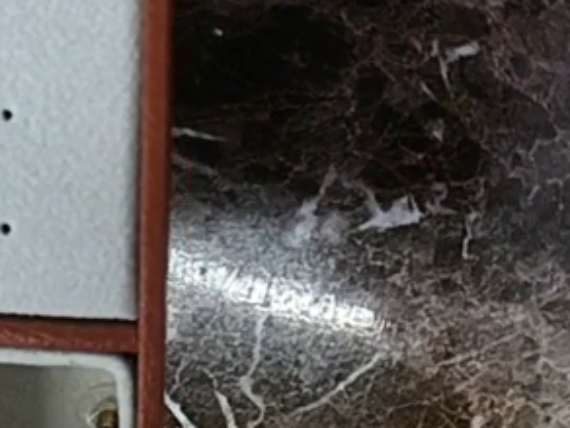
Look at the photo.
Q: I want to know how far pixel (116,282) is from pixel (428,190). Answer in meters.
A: 0.147
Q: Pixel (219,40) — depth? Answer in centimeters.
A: 20.1
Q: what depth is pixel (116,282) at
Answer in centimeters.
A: 7.9
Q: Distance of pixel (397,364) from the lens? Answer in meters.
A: 0.223
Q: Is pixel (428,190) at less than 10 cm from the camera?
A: nope
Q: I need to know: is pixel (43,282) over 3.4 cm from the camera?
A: yep
